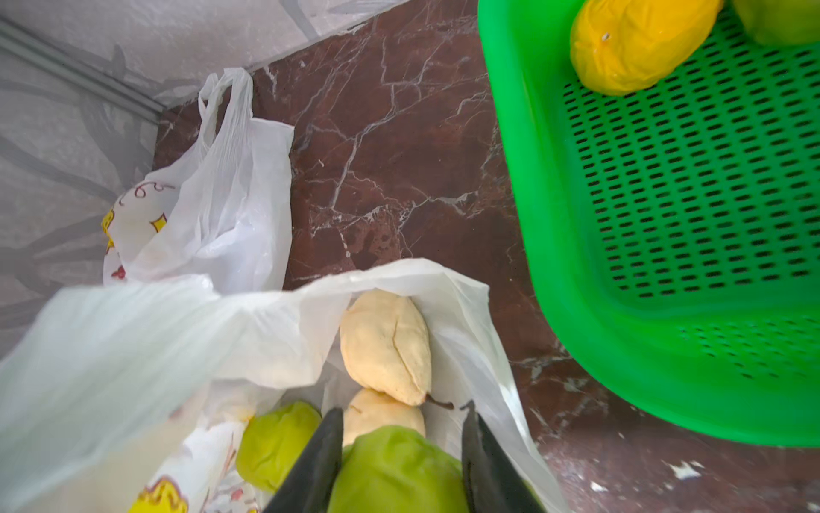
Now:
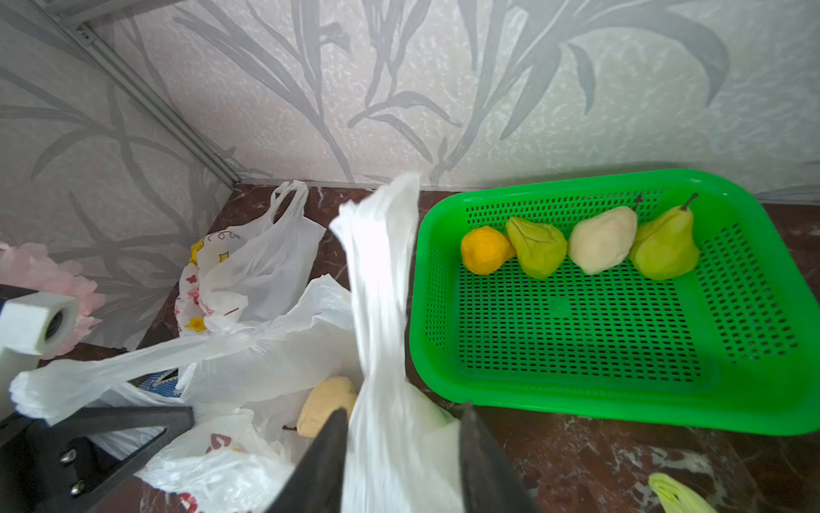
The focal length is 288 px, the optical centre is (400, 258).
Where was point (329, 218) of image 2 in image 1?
[295, 111]
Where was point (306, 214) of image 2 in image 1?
[258, 114]
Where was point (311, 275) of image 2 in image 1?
[294, 210]
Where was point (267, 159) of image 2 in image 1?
[175, 50]
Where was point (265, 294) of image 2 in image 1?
[236, 262]
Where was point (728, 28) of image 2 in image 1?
out of view
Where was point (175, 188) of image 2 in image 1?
[71, 146]
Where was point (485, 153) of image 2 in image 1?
out of view
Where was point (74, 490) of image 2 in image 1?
out of view
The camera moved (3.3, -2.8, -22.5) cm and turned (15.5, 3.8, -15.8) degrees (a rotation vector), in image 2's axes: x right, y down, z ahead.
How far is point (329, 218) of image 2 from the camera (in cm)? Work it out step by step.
Match in image 1: (295, 111)
Lens distortion: small, but non-square pixels can throw off triangulation
Depth by eye: about 62.5 cm
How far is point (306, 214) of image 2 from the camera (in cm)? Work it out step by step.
Match in image 1: (258, 114)
Lens distortion: small, but non-square pixels can throw off triangulation
Depth by eye: about 65.2 cm
